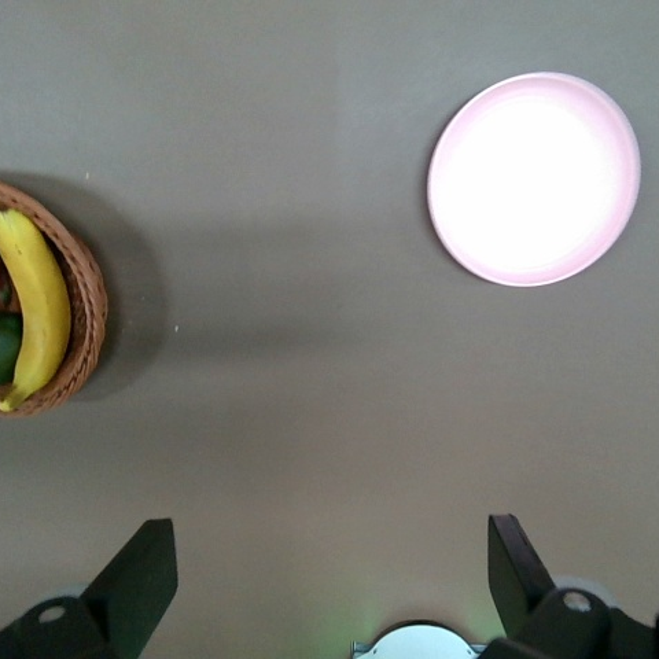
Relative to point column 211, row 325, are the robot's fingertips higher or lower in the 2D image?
lower

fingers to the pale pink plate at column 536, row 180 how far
about 441 mm

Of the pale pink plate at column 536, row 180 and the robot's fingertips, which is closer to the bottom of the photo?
the robot's fingertips

